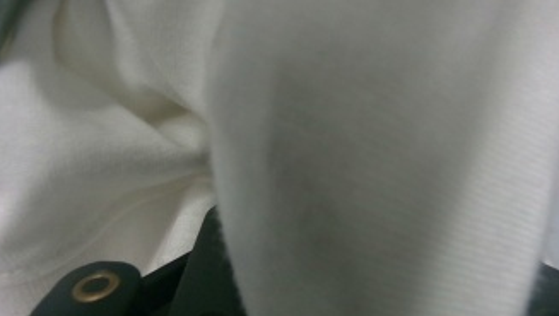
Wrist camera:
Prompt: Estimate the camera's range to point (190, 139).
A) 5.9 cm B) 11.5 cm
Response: B) 11.5 cm

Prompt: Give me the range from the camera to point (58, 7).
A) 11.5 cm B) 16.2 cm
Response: A) 11.5 cm

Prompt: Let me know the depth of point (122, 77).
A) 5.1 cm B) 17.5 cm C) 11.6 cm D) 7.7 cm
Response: C) 11.6 cm

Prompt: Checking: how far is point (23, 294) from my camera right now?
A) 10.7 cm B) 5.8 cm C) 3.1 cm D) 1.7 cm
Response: A) 10.7 cm

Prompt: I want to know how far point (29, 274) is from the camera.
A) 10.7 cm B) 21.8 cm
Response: A) 10.7 cm

